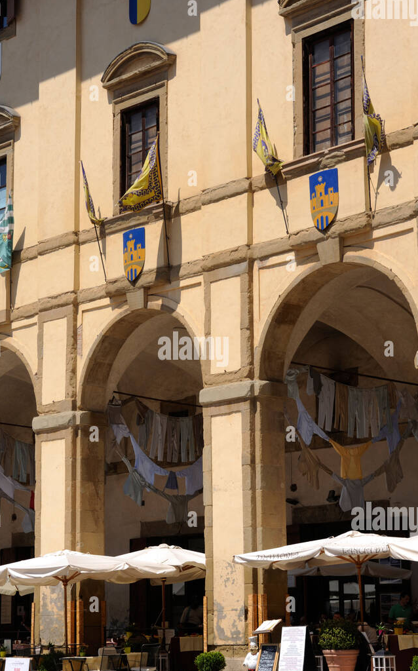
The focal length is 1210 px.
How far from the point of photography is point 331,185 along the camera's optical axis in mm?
20967

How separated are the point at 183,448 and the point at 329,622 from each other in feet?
26.7

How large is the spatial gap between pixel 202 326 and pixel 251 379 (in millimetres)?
1695

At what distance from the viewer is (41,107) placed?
2677cm

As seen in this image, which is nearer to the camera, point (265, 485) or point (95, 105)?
point (265, 485)

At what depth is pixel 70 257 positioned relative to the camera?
25417mm

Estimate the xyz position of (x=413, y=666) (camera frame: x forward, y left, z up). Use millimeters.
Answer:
(15995, -2720, -4402)

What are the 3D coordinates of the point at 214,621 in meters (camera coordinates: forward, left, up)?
(21.21, -0.10, -5.05)

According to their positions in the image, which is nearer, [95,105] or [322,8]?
[322,8]

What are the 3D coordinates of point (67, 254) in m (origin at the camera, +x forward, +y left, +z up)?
(25.47, 2.97, 1.70)

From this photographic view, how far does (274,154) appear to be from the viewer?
21917 millimetres

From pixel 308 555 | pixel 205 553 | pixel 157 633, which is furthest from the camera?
pixel 157 633

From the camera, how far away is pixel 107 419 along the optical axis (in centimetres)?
2522

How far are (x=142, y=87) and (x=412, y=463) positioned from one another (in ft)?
31.6

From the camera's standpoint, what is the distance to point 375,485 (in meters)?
26.1

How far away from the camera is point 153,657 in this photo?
21.1 metres

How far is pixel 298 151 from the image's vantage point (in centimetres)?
2161

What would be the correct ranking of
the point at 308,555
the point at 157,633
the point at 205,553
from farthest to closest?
1. the point at 157,633
2. the point at 205,553
3. the point at 308,555

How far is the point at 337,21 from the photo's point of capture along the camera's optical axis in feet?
70.4

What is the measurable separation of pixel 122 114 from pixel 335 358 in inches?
280

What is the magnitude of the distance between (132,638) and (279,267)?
803cm

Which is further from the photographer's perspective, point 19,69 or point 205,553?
point 19,69

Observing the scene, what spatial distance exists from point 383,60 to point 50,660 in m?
11.6
